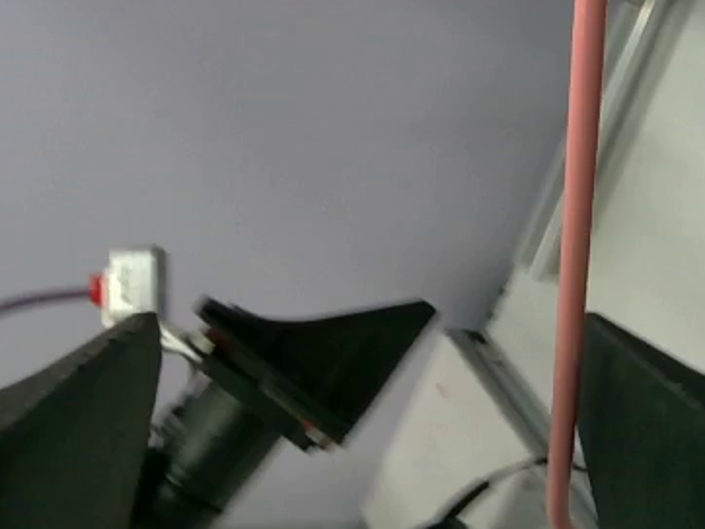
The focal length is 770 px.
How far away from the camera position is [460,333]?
2.735 feet

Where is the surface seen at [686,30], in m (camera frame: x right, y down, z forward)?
(0.269, -0.188, 0.596)

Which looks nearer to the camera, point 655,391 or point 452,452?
point 655,391

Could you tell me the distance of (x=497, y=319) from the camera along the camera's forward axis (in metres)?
0.784

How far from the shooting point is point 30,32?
57.3cm

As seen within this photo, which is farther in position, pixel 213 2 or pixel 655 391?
pixel 213 2

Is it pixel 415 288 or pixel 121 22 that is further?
pixel 415 288

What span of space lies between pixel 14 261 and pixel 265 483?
0.387 m

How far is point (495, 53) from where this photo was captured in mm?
687

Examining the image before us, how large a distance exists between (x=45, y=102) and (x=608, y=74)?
18.10 inches

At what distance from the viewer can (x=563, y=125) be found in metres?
0.748

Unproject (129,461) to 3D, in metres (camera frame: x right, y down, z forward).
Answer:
(-0.036, 0.031, 0.125)

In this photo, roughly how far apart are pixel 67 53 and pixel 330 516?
0.619 m

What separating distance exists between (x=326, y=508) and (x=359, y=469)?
6.5cm

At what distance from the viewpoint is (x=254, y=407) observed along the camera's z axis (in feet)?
1.311

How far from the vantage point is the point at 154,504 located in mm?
412

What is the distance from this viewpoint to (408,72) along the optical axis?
674 mm

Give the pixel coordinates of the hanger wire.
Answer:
(585, 127)
